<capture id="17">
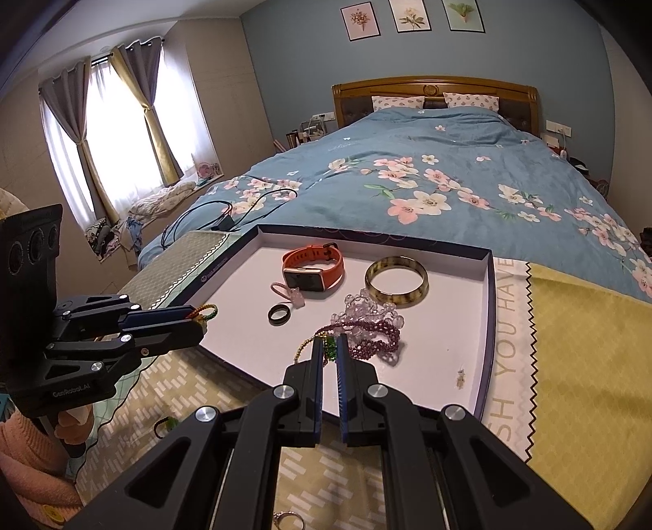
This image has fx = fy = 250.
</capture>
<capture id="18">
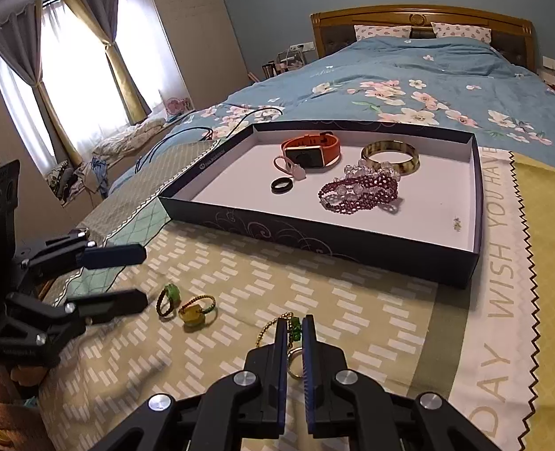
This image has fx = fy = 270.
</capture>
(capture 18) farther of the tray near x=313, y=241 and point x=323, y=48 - point x=323, y=48
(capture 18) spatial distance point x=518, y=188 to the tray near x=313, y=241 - 22 cm
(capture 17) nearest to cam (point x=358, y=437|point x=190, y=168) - point x=358, y=437
